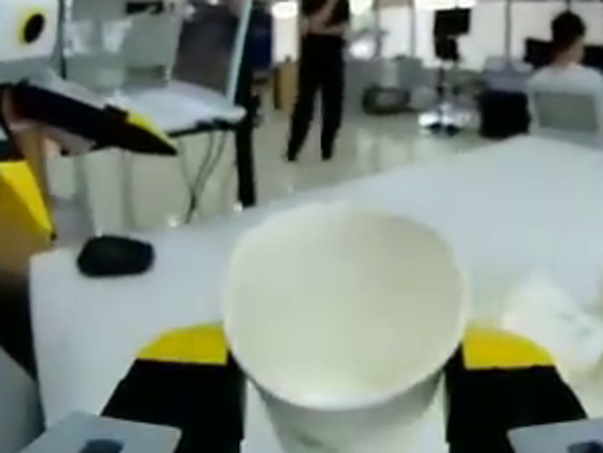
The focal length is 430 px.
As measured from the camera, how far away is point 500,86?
4.444 m

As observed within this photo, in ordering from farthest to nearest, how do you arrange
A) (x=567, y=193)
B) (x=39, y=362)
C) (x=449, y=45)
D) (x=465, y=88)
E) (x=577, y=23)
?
(x=465, y=88) → (x=449, y=45) → (x=577, y=23) → (x=567, y=193) → (x=39, y=362)

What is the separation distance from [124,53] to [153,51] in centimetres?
54.5

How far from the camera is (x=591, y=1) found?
14.243 ft

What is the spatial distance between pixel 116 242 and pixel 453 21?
16.034 feet

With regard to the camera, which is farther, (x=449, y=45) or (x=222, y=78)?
(x=449, y=45)

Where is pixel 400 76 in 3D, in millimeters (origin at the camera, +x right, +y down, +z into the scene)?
(1534, -2292, 6227)

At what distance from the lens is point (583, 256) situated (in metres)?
0.449

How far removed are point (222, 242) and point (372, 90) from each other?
19.534 ft

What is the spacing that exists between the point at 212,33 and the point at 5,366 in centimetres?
58.2

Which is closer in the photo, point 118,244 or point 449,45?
point 118,244

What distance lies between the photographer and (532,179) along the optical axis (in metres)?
0.744

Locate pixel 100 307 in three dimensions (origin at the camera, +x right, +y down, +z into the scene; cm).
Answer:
(-19.9, 8.9, 39.4)

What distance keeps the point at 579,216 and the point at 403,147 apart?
13.514 feet

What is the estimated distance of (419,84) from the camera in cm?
612.4

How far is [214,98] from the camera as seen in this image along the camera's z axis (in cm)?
62.1

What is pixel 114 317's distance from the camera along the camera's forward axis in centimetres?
38.1

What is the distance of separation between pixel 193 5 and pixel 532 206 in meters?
0.747

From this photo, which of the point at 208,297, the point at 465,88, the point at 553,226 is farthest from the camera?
the point at 465,88

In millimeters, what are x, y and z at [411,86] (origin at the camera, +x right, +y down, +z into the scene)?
(1682, -2121, 6204)

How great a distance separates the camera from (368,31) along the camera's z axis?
237.93 inches

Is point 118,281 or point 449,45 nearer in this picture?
point 118,281

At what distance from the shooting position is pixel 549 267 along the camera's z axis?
17.27 inches
